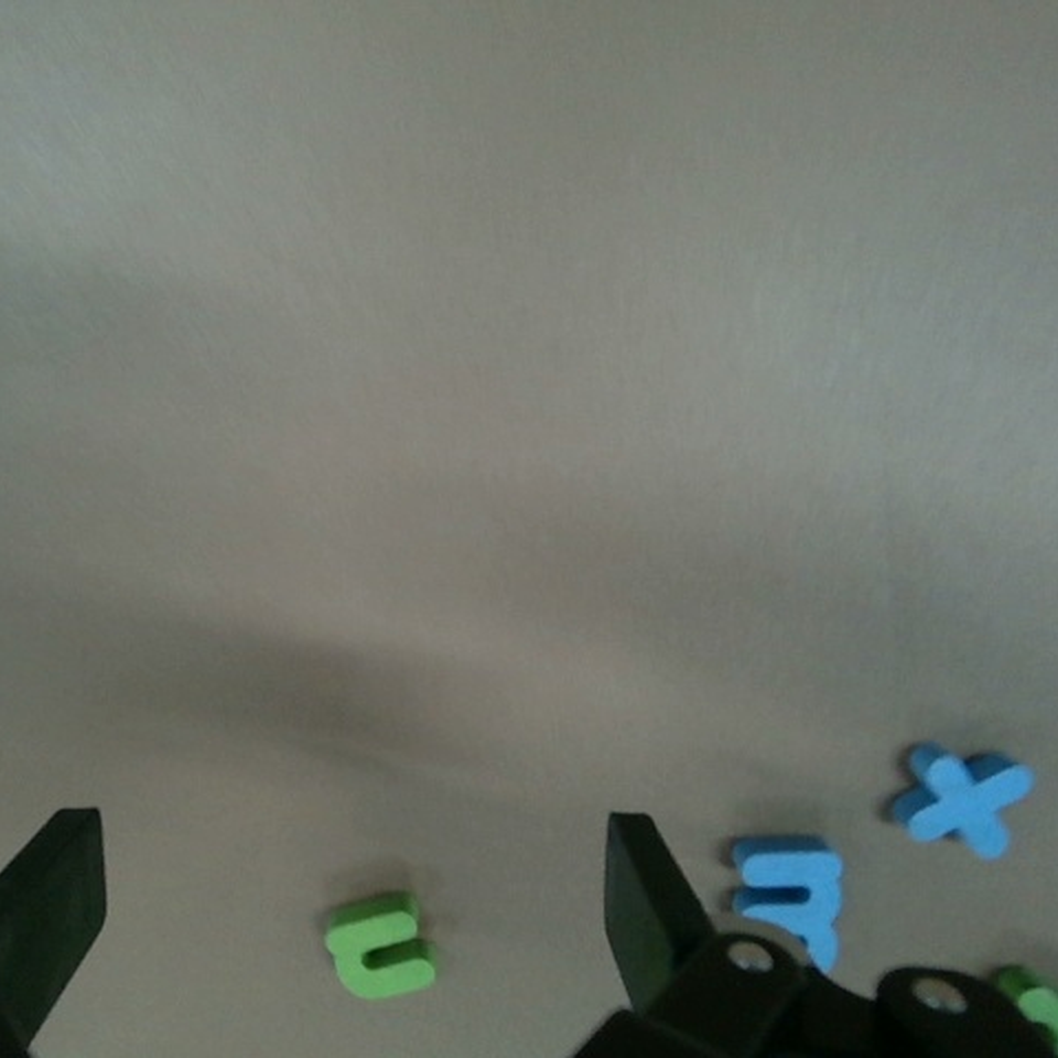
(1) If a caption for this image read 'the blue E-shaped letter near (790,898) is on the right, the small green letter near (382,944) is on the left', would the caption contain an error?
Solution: No
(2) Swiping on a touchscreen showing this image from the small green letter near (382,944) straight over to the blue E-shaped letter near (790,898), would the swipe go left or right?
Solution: Right
